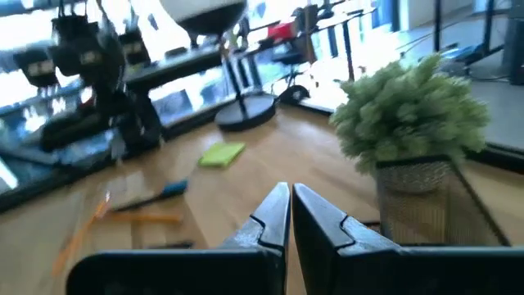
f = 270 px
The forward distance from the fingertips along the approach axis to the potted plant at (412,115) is 5.7 inches.
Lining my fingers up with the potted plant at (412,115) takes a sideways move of 4.9 inches to the right.
